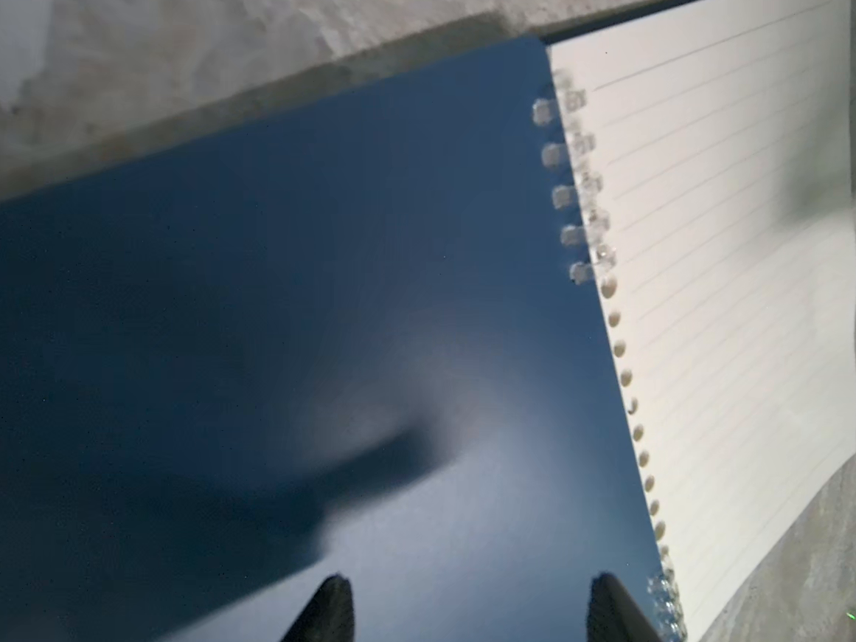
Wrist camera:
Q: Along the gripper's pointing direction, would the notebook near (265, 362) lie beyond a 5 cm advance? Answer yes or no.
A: No
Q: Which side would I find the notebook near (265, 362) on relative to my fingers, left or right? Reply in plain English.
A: Left, I think.
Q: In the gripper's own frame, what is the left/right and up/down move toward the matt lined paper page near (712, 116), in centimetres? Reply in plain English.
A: It's 7.9 cm right and 6.8 cm up in the gripper's frame.
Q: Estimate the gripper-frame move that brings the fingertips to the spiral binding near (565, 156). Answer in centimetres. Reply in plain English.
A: The TCP reaches the spiral binding near (565, 156) after a tool-frame translation of 2.5 cm right, 6.3 cm up and 7.1 cm forward.
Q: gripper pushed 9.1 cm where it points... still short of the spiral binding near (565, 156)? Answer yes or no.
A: No
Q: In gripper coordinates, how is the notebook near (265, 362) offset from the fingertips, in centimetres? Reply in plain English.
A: In the end effector's own frame, reaching the notebook near (265, 362) takes a move of 4.2 cm left, 3.3 cm up and 2.4 cm forward.
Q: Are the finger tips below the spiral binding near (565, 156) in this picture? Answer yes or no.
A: Yes.
